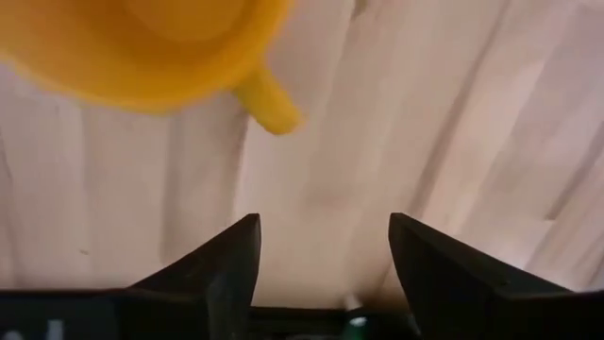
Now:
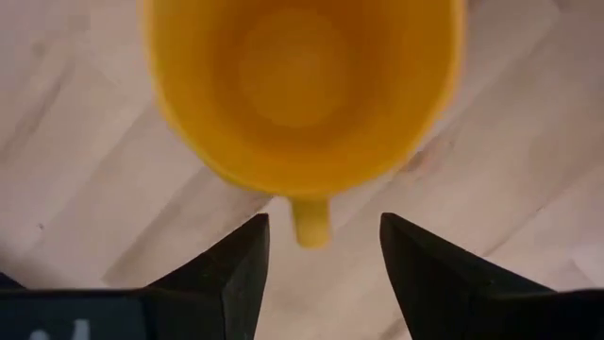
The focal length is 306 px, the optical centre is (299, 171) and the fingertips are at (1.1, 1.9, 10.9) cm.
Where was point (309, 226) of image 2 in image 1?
[266, 113]
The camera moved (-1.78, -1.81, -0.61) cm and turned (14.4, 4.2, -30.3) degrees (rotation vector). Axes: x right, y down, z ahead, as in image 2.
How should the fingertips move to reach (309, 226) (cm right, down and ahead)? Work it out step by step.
In image 1: (266, 113)
Lens distortion: small
Without the rotation = (266, 113) rotated by (-14.4, -4.2, 30.3) degrees = (259, 173)
Shift in y = 173 - 226 = -53 px
Pixels from centre = 173 - 171 = 2 px
Depth = (focal length * move down - pixels from centre * move ahead) / shift = (306 * (-1.81) - 2 * (-0.61)) / (-53) = (-553.86 - (-1.22)) / (-53) = -552.64 / (-53) = 10.4 cm
Right of the camera = (x - centre x) * depth / focal length = (309 - 299) * 10.4 / 306 = 0.3 cm
Down from the camera = (y - centre y) * depth / focal length = (226 - 171) * 10.4 / 306 = 1.9 cm
Offset = (right, down, depth) - fingertips = (0.3, 1.9, 10.4) - (1.1, 1.9, 10.9) = (-0.8, 0.0, -0.5) cm
Is that point where the fingertips would close? yes
